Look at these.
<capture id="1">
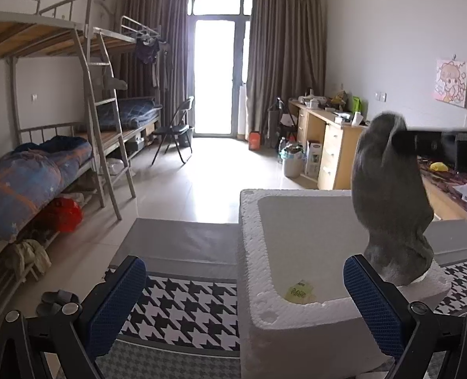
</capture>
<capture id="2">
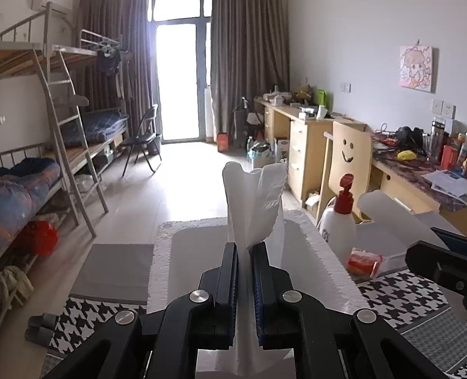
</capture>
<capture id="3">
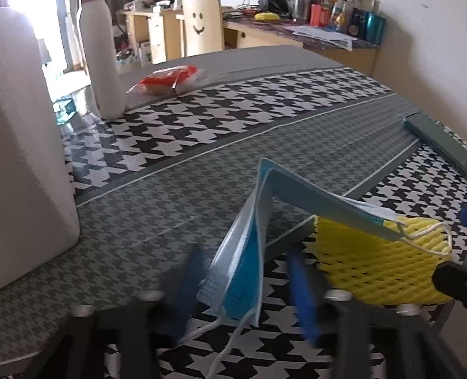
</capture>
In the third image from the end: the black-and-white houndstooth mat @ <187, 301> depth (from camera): 31.8 centimetres
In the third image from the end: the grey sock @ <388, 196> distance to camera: 15.7 centimetres
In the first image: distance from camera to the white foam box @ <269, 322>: 12.7 centimetres
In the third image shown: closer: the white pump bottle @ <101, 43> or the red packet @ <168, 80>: the white pump bottle
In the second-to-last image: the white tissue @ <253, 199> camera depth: 14.2 centimetres
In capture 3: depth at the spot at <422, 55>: 67.7 centimetres
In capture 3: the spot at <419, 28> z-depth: 62.2 centimetres
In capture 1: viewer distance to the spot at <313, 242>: 28.9 centimetres
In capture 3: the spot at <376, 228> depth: 12.4 centimetres
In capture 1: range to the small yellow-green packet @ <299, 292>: 26.5 centimetres
